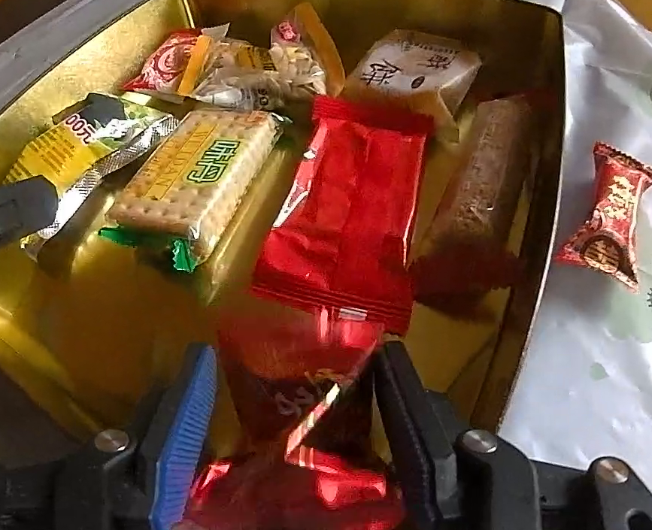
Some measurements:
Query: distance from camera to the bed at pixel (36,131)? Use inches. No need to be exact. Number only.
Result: Not found
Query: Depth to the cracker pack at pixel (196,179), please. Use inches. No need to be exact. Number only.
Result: 8
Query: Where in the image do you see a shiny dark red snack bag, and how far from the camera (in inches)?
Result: (305,427), 4 inches
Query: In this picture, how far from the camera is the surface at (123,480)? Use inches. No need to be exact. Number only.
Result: 3
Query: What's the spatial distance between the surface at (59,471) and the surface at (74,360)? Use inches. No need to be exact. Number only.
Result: 5
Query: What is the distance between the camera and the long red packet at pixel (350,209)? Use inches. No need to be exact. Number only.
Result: 7
